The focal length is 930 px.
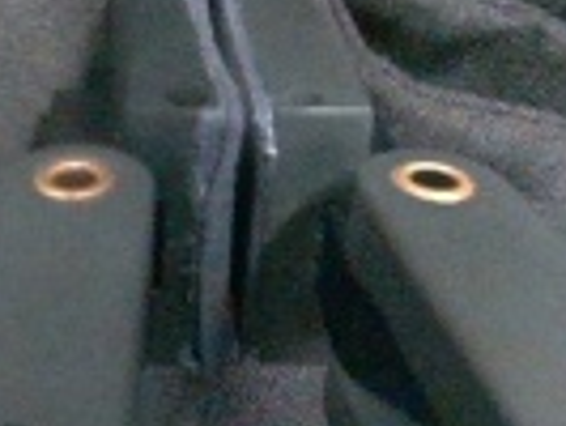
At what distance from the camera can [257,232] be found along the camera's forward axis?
9.2cm

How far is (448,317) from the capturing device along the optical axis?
0.068 meters

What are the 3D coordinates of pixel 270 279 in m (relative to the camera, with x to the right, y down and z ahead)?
(-0.002, 0.006, 0.095)

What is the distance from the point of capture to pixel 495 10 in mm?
149

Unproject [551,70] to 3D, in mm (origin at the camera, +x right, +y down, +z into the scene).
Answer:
(42, -23, 152)

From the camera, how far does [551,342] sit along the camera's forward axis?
0.217 feet

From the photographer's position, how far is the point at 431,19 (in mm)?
147

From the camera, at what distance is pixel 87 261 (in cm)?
6.9

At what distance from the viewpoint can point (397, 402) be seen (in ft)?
0.282

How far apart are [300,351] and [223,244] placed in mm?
16

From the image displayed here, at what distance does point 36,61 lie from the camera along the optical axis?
0.129 metres

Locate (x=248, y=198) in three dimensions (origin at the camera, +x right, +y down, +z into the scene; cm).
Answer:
(-0.4, -0.2, 9.1)

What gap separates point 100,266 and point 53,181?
0.55 inches

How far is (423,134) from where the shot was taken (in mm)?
141
